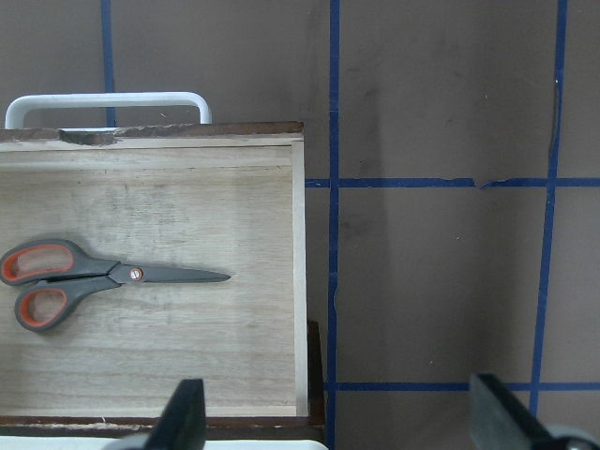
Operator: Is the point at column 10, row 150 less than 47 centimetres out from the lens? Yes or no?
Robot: Yes.
